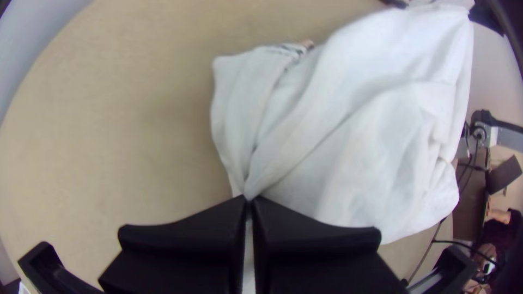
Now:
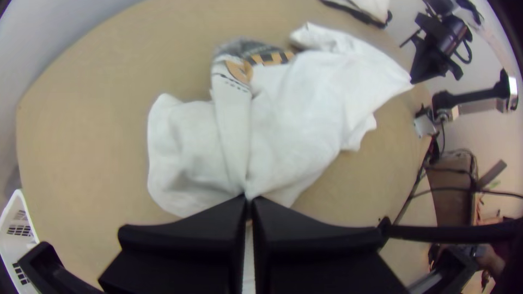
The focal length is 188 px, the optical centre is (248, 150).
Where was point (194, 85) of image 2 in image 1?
[126, 200]
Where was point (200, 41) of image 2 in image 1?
[118, 97]
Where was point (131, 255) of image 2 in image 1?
on the gripper
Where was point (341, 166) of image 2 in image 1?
hidden
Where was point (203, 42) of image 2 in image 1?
[124, 100]
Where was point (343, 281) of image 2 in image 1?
on the gripper
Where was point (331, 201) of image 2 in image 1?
out of view
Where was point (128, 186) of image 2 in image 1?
out of view
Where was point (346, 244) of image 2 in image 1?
on the gripper
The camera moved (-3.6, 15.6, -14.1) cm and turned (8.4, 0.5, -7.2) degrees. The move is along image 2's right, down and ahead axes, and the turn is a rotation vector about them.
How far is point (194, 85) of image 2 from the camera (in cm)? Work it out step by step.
Same point in image 1: (126, 200)
Lens distortion: too large to triangulate
Depth ≈ 27.7 cm
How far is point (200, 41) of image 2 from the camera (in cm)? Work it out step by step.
Same point in image 1: (118, 97)
Lens distortion: too large to triangulate
Depth ≈ 29.8 cm
